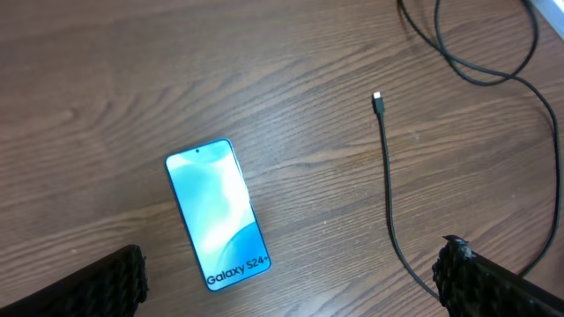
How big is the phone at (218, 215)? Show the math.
True size ≈ 15.5 cm
Edge pixels: (196, 147), (240, 280)
Size in pixels = √((240 - 196)² + (280 - 147)²) = 140 px
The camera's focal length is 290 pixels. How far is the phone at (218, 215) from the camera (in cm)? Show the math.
Depth = focal length × true size / size in pixels = 290 × 15.5 / 140 = 32.1 cm
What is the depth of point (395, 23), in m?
0.393
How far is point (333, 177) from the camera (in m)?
0.356
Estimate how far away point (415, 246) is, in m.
0.372
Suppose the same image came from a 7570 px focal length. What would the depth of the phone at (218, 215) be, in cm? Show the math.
Depth = focal length × true size / size in pixels = 7570 × 15.5 / 140 = 838.1 cm
